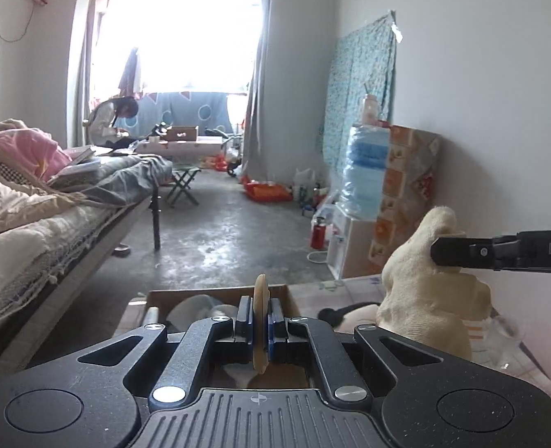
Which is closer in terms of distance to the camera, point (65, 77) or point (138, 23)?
point (65, 77)

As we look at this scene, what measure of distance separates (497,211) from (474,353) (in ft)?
1.747

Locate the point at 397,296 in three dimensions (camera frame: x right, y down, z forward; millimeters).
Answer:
(91, 53, 213)

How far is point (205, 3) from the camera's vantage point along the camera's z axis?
3028mm

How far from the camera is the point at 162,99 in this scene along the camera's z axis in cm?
364.4

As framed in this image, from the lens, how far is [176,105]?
3.718 m

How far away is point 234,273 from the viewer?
4.998ft

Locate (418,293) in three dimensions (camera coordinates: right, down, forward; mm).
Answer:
(102, 48, 198)

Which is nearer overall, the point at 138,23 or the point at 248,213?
the point at 248,213

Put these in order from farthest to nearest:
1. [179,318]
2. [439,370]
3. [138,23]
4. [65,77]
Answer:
[138,23]
[65,77]
[179,318]
[439,370]

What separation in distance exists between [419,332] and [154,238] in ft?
5.486

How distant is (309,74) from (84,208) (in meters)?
2.393

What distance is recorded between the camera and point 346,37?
2.058 metres

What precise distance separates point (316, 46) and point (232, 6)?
1.541m

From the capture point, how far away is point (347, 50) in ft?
6.726

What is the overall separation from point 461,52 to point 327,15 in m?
1.984

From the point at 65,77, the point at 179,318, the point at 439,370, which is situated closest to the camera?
the point at 439,370

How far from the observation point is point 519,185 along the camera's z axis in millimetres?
657

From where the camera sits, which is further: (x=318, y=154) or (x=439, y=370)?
(x=318, y=154)

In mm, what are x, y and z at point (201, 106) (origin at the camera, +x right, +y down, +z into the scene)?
(-955, -1557, 3770)

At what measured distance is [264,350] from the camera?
11.3 centimetres

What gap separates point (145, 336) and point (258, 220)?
2.145m

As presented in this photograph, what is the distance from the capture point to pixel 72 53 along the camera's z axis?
226.6 centimetres
